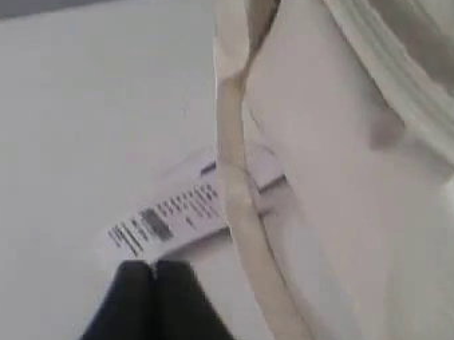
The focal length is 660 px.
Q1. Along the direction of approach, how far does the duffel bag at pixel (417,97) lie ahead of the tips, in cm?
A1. Estimated 10.6cm.

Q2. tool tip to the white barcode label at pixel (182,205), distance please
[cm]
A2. It measures 27.3cm.

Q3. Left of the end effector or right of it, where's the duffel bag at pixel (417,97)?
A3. For the duffel bag at pixel (417,97), it's right.

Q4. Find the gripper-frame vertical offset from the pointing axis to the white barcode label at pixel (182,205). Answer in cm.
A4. It's 10.5cm down.

